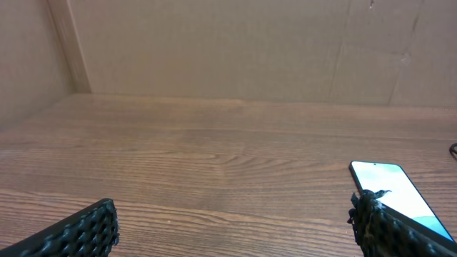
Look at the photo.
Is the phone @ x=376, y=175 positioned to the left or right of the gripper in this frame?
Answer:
right
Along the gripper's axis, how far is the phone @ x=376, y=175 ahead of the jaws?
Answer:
approx. 8.1in
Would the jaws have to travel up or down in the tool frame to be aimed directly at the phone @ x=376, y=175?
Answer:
down
